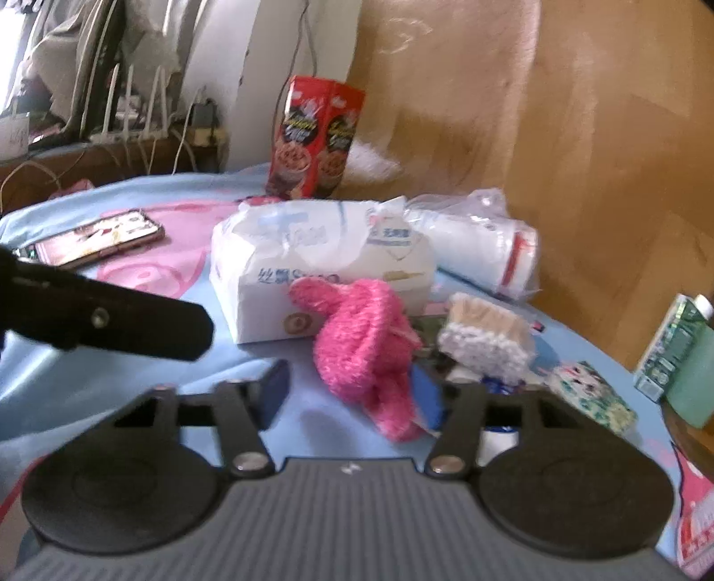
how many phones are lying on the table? There is one phone on the table.
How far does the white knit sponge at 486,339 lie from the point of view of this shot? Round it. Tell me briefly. Measured from the camera, the white knit sponge at 486,339 is 18 centimetres away.
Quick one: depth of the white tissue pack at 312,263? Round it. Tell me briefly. The z-distance from the camera to the white tissue pack at 312,263 is 19 centimetres.
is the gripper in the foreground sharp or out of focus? Somewhat soft and blurry
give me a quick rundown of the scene A dark gripper is in the foreground, facing a table with a blue and pink printed cover. On the table are a bright pink fuzzy item, a large white pack, a plastic-wrapped white item, a phone, a tall red package and some smaller things. Behind it are a plain brown surface on the right and cables with a draped chair on the left.
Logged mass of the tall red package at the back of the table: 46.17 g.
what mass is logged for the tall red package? The tall red package is logged at 46.17 g.
